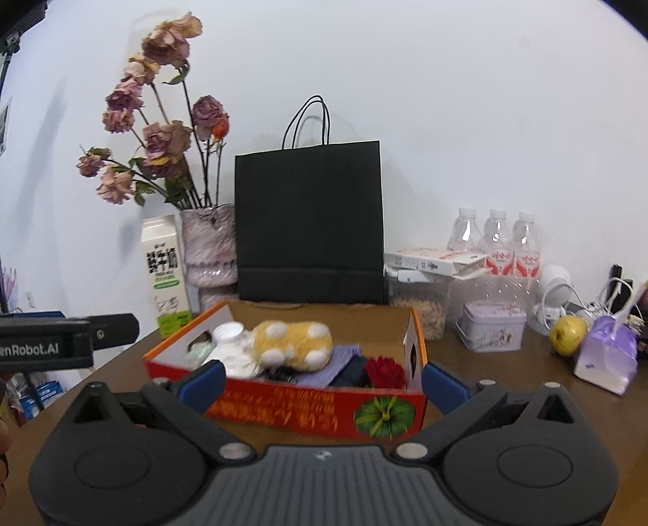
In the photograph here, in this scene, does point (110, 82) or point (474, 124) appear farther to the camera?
point (110, 82)

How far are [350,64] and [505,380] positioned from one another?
0.613 meters

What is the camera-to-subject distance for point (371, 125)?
498 millimetres

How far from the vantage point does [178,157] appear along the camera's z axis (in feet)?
1.339

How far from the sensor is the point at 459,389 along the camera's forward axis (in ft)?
0.324

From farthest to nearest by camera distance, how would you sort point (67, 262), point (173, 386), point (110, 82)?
point (67, 262)
point (110, 82)
point (173, 386)

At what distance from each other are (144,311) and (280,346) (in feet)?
2.064

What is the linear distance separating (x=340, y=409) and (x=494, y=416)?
215mm

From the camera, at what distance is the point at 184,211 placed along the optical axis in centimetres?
48.8

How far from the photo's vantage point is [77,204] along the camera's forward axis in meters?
0.703

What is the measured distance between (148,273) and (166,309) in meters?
0.078

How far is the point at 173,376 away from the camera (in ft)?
1.006

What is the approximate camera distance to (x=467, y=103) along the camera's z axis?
441 millimetres

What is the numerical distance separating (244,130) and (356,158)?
0.287 m

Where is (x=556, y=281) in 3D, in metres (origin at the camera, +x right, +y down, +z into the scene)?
(0.429, -0.021, 0.438)

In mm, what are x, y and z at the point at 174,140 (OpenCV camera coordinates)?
(-234, -236, 383)

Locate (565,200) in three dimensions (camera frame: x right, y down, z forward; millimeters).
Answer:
(489, -187, 445)

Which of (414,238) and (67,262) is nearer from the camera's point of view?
(414,238)

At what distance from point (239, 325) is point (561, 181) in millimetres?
650

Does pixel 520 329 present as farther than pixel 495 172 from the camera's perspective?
No

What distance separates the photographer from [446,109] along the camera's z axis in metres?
0.455

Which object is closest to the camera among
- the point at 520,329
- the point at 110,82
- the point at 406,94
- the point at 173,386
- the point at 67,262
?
the point at 173,386

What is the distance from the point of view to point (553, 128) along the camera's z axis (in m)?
0.406
